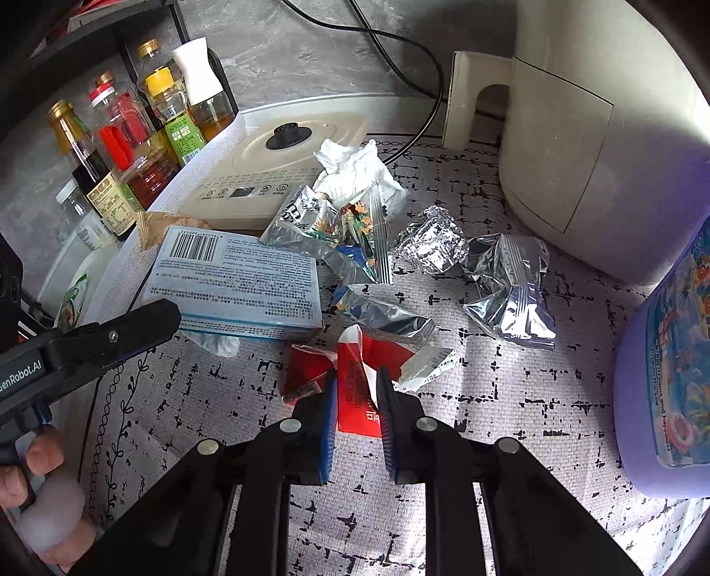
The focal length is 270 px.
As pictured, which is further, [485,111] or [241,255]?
[485,111]

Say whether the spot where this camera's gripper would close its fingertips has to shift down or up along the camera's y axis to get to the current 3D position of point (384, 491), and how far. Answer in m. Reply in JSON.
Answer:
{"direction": "down", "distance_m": 0.061}

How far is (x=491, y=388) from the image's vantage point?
0.449 ft

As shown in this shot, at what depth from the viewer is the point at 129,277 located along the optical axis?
219mm

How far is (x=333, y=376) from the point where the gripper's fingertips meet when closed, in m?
0.018

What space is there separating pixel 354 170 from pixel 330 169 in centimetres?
1.7

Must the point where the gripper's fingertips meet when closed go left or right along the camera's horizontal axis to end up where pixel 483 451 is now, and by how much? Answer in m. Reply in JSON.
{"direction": "right", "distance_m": 0.039}

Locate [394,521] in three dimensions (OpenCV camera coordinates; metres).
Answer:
(0.020, 0.113, 0.107)

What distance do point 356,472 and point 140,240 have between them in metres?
0.210

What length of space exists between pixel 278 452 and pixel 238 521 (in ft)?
0.087

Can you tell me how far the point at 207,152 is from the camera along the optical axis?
11.58 inches

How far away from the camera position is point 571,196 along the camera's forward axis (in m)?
0.131

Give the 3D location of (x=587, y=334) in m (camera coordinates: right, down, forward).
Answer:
(0.165, 0.022, 0.141)

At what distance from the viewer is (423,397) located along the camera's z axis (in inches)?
5.54

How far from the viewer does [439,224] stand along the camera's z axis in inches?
6.01

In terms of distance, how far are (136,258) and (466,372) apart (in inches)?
12.95

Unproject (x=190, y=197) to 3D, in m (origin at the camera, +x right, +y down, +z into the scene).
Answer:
(-0.179, -0.116, 0.242)

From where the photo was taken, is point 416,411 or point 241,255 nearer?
point 416,411

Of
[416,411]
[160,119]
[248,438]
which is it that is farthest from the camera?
[160,119]

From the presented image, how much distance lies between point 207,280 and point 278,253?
0.164 ft

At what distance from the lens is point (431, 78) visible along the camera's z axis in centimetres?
24.3

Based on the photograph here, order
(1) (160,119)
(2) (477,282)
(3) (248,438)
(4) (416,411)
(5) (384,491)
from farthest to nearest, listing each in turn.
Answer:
1. (1) (160,119)
2. (2) (477,282)
3. (3) (248,438)
4. (5) (384,491)
5. (4) (416,411)

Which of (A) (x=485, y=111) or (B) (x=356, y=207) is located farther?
(A) (x=485, y=111)

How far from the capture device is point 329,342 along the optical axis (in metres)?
0.168

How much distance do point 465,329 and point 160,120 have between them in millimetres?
427

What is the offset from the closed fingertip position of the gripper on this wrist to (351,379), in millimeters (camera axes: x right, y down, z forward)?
(-3, 1, 2)

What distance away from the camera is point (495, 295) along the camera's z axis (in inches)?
5.51
